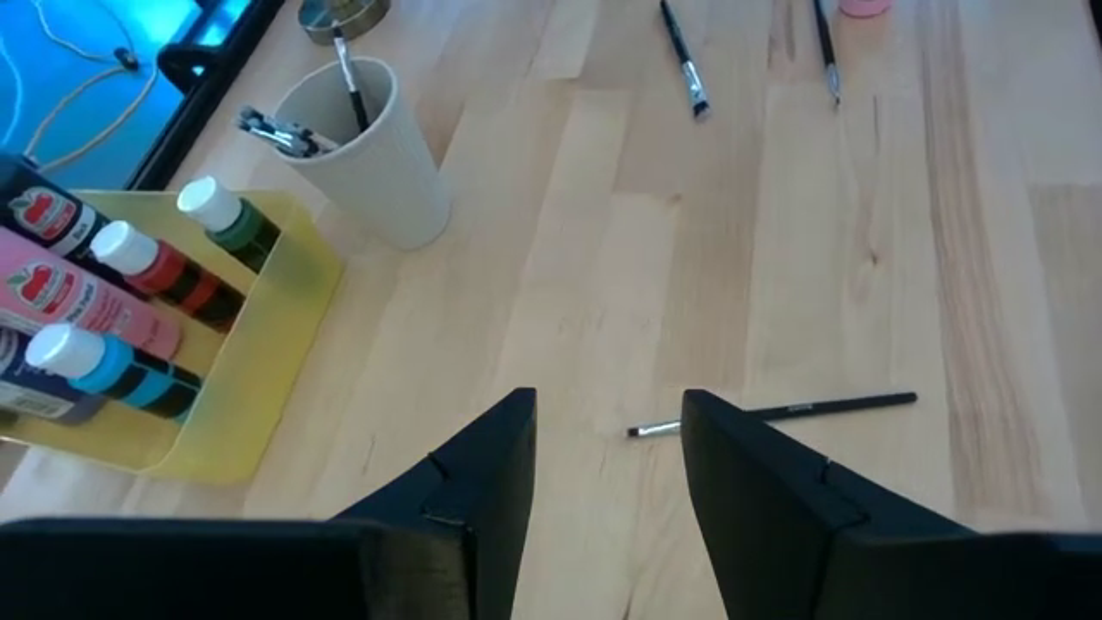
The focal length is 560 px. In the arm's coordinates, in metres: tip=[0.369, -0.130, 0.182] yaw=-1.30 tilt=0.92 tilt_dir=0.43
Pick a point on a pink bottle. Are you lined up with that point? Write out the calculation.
Pink bottle: pixel (52, 293)
Spot straight below the gripper: (662, 555)
Offset right in the picture ≈ -0.344 m
Offset up in the picture ≈ 0.146 m
Picture right, in the arm's axes = (cos(yaw), sin(yaw)) = (cos(-1.30), sin(-1.30)) = (0.267, -0.964)
Picture up, in the arm's axes = (-sin(yaw), cos(yaw)) = (0.964, 0.267)
Move = offset right × picture right + offset up × picture up = -0.344 × (0.267, -0.964) + 0.146 × (0.964, 0.267) = (0.049, 0.371) m
Goal = tip + move = (0.369, -0.130) + (0.049, 0.371) = (0.418, 0.241) m
Distance to move = √(0.049² + 0.371²) = 0.374 m
Lined up (within 0.02 m)? 0.374 ≥ 0.02, so no
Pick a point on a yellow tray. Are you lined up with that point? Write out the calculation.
Yellow tray: pixel (209, 448)
Spot straight below the gripper: (662, 555)
Offset right in the picture ≈ -0.241 m
Offset up in the picture ≈ 0.058 m
Picture right, in the arm's axes = (cos(yaw), sin(yaw)) = (cos(-1.30), sin(-1.30)) = (0.267, -0.964)
Picture up, in the arm's axes = (-sin(yaw), cos(yaw)) = (0.964, 0.267)
Move = offset right × picture right + offset up × picture up = -0.241 × (0.267, -0.964) + 0.058 × (0.964, 0.267) = (-0.008, 0.248) m
Goal = tip + move = (0.369, -0.130) + (-0.008, 0.248) = (0.361, 0.118) m
Distance to move = √((-0.008)² + 0.248²) = 0.248 m
Lined up (within 0.02 m)? 0.248 ≥ 0.02, so no
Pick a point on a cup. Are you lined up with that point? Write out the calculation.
Cup: pixel (376, 178)
Spot straight below the gripper: (662, 555)
Offset right in the picture ≈ -0.141 m
Offset up in the picture ≈ 0.199 m
Picture right, in the arm's axes = (cos(yaw), sin(yaw)) = (cos(-1.30), sin(-1.30)) = (0.267, -0.964)
Picture up, in the arm's axes = (-sin(yaw), cos(yaw)) = (0.964, 0.267)
Move = offset right × picture right + offset up × picture up = -0.141 × (0.267, -0.964) + 0.199 × (0.964, 0.267) = (0.154, 0.189) m
Goal = tip + move = (0.369, -0.130) + (0.154, 0.189) = (0.523, 0.059) m
Distance to move = √(0.154² + 0.189²) = 0.244 m
Lined up (within 0.02 m)? 0.244 ≥ 0.02, so no
